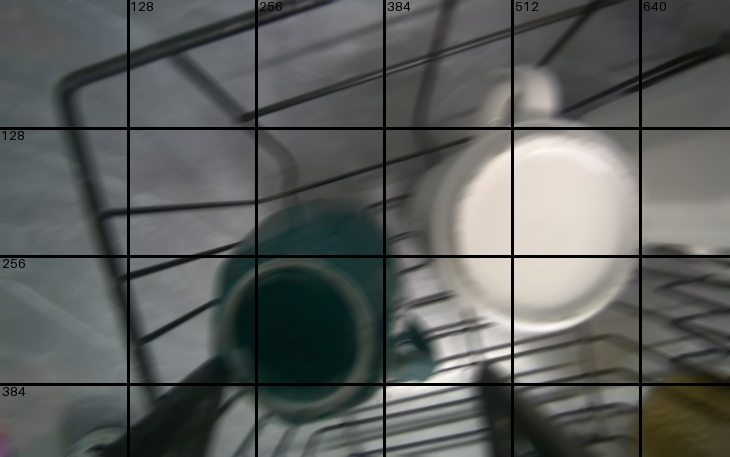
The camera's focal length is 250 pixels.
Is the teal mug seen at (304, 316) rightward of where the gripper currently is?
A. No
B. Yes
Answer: A.
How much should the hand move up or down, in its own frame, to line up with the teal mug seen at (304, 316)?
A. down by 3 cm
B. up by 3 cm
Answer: B.
